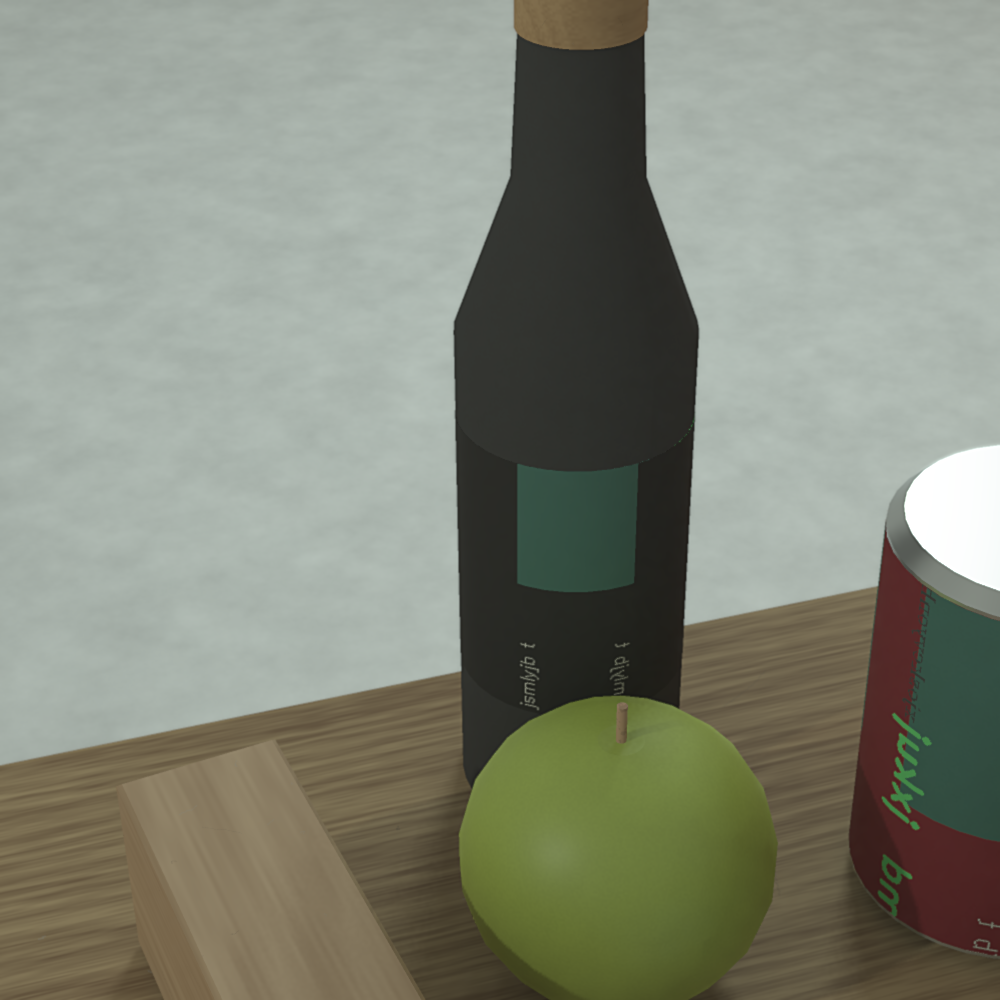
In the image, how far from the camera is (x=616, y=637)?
512 mm

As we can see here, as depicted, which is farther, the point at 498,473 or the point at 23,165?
the point at 23,165

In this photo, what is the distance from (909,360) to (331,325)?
64.0cm

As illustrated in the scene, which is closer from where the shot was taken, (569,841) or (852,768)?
(569,841)

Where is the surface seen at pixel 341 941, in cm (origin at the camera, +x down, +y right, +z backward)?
(9.5, -3.4, -43.9)

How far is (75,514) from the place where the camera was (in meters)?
1.964

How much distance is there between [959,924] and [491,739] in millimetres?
129

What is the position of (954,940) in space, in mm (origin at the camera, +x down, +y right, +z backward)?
(109, 112, -502)

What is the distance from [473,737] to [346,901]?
0.347 feet

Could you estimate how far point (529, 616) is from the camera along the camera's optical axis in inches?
20.02

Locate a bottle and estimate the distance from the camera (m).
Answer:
(573, 396), 0.471 m

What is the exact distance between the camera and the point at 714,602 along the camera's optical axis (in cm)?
183.7

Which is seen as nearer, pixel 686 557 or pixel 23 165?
pixel 686 557

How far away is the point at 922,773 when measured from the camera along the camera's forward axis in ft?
1.585

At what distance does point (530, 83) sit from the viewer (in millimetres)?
450

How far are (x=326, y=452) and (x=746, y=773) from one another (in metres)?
1.599

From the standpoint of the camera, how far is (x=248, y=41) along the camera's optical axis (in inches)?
118.93

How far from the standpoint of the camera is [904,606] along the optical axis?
0.470 meters
